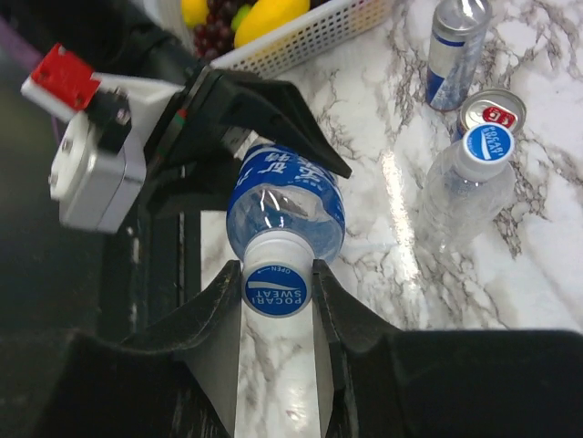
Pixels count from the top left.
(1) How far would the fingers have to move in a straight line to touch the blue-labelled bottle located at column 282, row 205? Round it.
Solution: 0.03 metres
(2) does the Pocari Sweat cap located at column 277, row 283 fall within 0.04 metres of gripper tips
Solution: yes
